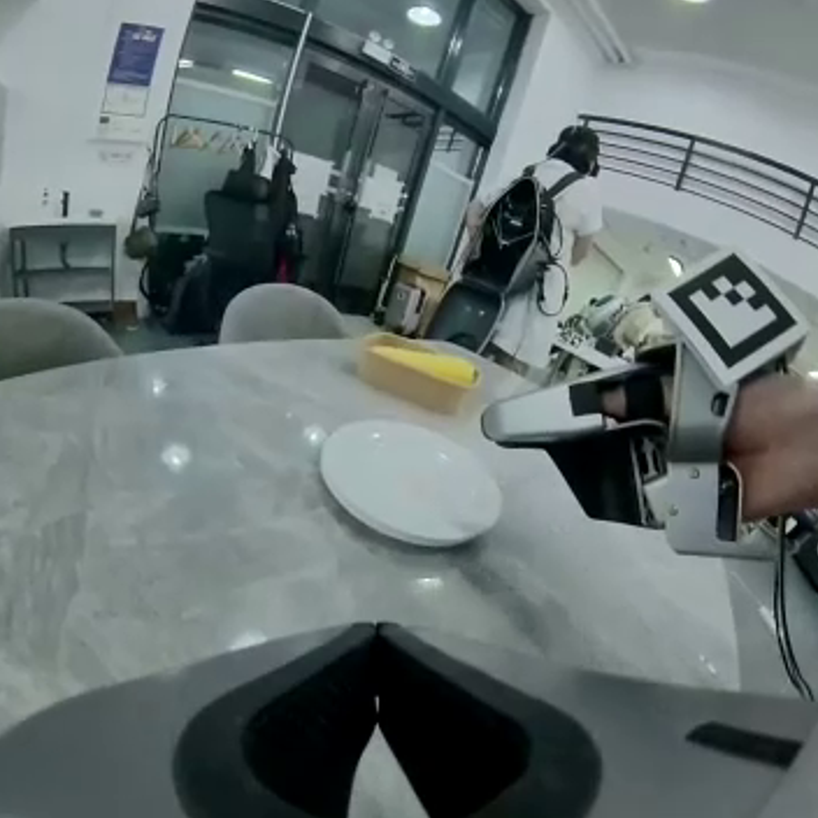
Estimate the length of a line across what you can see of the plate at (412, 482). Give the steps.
Physical size ≈ 16.4 cm
Opposite edges: (322, 449), (499, 520)
Size in pixels = √((499 − 322)² + (520 − 449)²) = 191 px
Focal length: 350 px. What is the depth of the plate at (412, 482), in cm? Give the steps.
Depth = focal length × physical size / size in pixels = 350 × 16.4 / 191 = 30.1 cm
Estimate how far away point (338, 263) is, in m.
3.375
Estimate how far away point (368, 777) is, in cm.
12.6
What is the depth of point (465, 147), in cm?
324.0
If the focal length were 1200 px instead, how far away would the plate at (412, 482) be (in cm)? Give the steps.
Depth = focal length × physical size / size in pixels = 1200 × 16.4 / 191 = 103.0 cm
